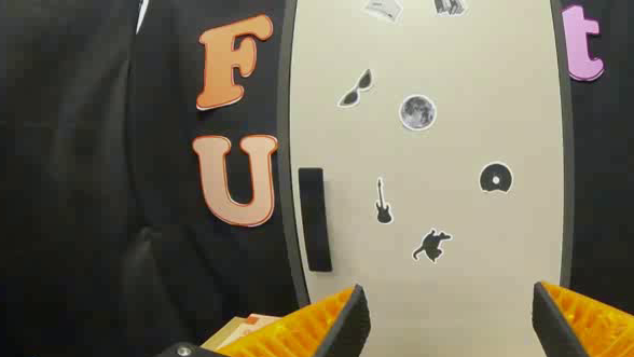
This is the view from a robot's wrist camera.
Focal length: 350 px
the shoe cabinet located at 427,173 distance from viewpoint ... 0.386 m
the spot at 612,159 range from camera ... 0.769 m
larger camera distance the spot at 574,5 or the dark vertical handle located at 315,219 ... the spot at 574,5
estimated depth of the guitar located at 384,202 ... 0.401 m
